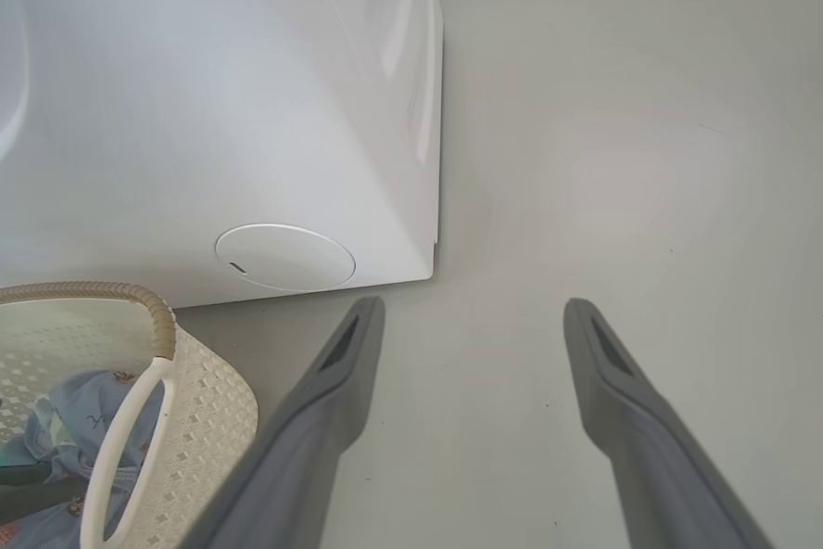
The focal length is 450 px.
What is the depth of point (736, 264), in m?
0.355
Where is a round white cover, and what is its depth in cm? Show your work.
Pixel: (285, 256)
Opposite edges: (215, 250), (355, 266)
Span in the image = sqrt((355 - 215)^2 + (266 - 250)^2) = 141 px
True span: about 10.8 cm
Distance = focal length * true span / span in the image = 450 * 10.8 / 141 = 34.5 cm
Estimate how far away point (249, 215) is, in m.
0.317
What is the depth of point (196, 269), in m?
0.370
